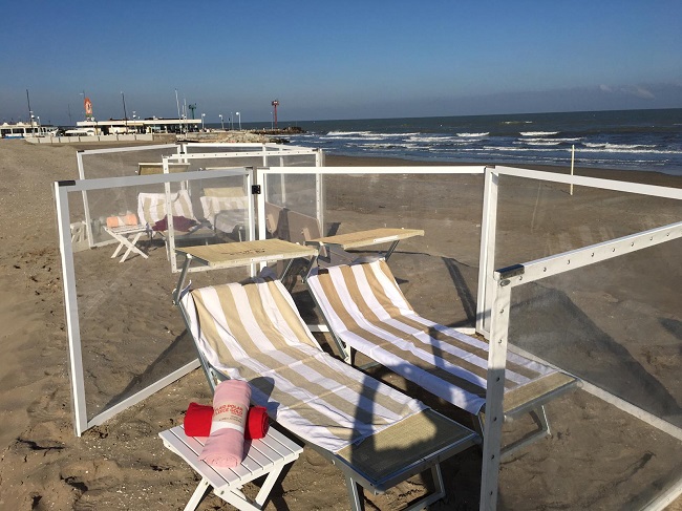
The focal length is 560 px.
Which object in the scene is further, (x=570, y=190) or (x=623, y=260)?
(x=570, y=190)

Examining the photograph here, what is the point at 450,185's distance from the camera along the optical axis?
6309 millimetres

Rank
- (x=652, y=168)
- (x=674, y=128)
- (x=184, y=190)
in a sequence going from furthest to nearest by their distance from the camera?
(x=674, y=128) > (x=652, y=168) > (x=184, y=190)

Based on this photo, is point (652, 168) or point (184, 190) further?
point (652, 168)

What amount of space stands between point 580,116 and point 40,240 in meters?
82.7

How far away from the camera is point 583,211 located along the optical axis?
287 inches

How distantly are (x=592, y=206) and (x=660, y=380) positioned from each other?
16.5 feet

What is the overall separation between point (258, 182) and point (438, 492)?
2.89 metres

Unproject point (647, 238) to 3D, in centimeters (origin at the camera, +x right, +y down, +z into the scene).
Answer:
(125, -7, 231)

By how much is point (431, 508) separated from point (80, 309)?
2.34m

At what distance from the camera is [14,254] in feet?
27.2

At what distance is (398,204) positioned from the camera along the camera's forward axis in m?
6.43

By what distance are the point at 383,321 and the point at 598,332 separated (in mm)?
2019

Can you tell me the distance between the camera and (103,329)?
4.14 metres

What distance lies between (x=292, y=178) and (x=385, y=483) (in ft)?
12.6

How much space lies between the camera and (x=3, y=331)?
17.2ft

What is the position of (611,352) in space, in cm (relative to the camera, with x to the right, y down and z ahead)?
(129, 46, 270)

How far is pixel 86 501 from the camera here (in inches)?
116

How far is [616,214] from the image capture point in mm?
6562

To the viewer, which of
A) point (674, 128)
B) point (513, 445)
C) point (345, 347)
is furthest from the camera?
point (674, 128)

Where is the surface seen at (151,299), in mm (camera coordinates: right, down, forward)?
(-1738, 404, 5184)

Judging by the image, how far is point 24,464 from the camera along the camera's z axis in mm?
3254
